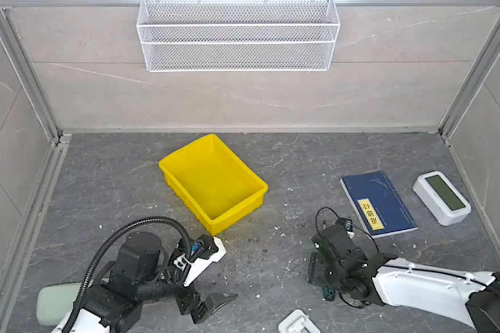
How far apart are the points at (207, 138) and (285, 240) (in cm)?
34.9
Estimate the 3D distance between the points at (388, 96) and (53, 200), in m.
0.968
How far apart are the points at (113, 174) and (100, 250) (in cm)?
58.4
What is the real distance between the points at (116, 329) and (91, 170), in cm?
63.9
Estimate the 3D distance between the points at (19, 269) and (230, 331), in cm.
52.2
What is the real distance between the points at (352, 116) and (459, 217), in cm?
40.7
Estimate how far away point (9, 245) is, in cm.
104.7
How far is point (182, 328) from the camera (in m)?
0.867
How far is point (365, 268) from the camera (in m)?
0.680
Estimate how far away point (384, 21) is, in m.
1.005
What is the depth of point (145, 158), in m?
1.173
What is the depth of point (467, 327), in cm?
86.8
